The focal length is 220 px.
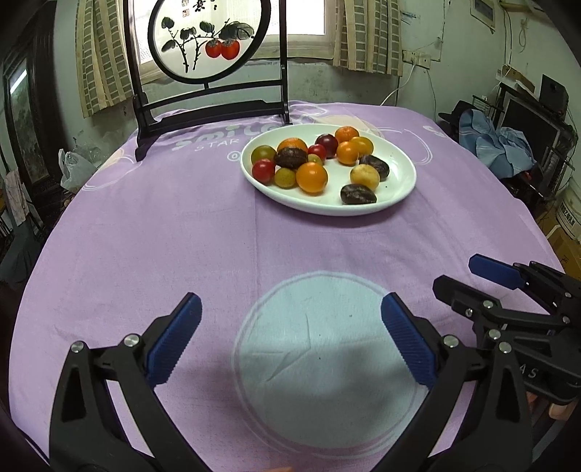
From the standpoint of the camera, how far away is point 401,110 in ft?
1.77

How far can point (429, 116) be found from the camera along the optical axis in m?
1.02

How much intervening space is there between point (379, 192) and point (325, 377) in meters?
0.23

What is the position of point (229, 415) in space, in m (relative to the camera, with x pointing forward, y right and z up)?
(0.116, -0.044, -0.134)

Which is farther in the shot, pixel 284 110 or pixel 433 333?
pixel 284 110

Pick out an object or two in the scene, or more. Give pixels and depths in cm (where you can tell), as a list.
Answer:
- dark wooden screen [211,40]
- pale printed circle [327,363]: 14.7 cm
- yellow fruit [365,176]: 25.6 cm
- white plate [399,189]
- purple cloth [163,236]: 23.6 cm

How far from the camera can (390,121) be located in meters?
0.46

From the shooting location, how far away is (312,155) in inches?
11.67

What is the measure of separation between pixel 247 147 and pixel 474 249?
1.146 feet

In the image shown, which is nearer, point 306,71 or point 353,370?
point 353,370

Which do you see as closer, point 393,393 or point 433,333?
point 433,333

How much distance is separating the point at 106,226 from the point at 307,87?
104.4cm

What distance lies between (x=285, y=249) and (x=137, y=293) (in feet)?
0.53

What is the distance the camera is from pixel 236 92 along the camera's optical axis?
91.5 centimetres

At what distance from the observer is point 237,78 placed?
0.86 meters

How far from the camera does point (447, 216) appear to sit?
25.0 centimetres

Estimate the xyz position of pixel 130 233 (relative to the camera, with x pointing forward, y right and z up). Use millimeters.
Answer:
(239, -209, -4)

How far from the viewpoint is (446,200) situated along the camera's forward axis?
0.886 ft
